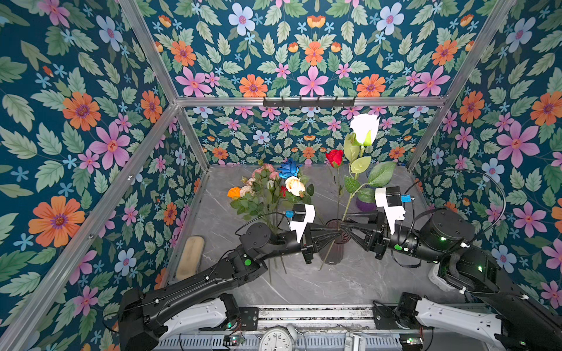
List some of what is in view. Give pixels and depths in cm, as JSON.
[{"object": "blue artificial flower", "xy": [290, 168], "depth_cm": 61.1}, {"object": "orange yellow artificial rose", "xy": [234, 192], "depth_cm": 105.0}, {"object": "black hook rail", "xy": [332, 102], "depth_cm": 93.8}, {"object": "aluminium front mounting rail", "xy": [309, 313], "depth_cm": 77.2}]
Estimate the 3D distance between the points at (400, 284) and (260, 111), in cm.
94.6
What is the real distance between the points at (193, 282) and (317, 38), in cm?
85.1
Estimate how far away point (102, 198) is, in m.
0.606
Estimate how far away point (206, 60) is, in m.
0.823
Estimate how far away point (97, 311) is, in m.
0.609
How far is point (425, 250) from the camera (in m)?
0.422
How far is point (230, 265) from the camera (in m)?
0.500
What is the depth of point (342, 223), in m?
0.473
